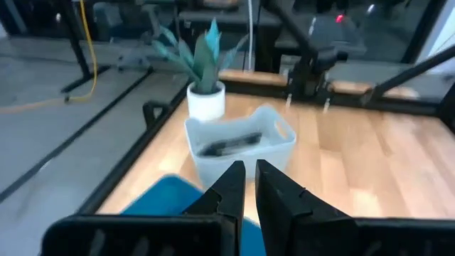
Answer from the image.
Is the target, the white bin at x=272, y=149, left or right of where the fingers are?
Right

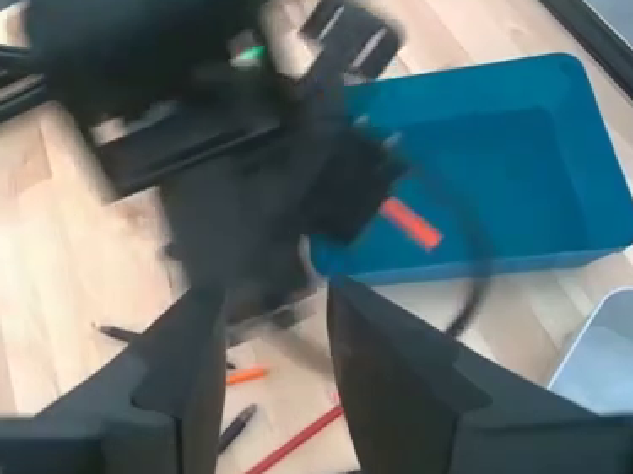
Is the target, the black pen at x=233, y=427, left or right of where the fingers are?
Left

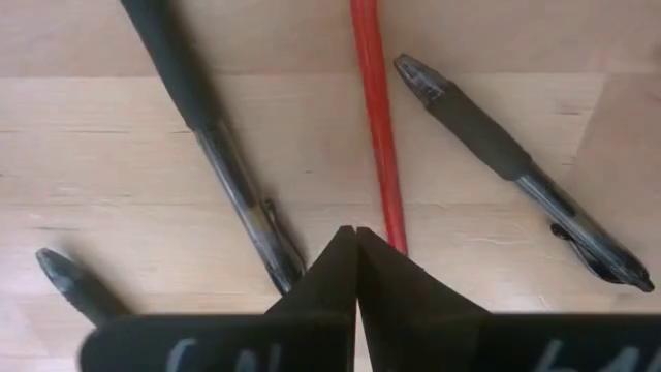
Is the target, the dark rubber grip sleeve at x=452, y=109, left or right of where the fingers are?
Right

